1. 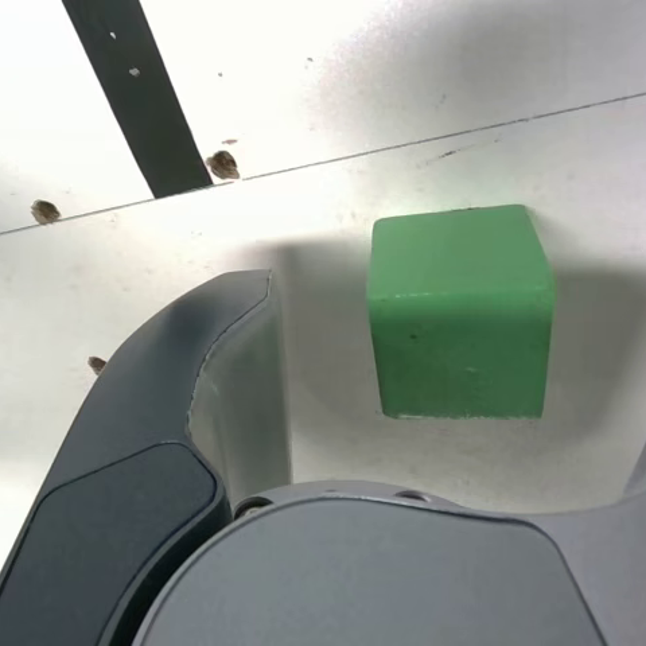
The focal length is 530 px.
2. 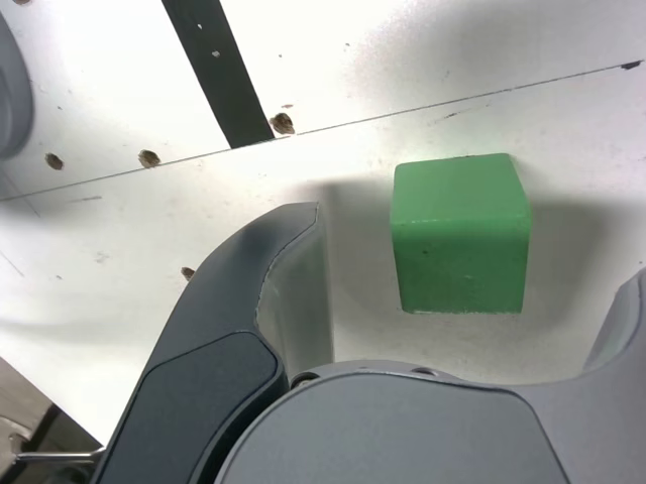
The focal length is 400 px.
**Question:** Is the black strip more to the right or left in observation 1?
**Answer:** left

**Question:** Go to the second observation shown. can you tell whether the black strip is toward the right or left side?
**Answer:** left

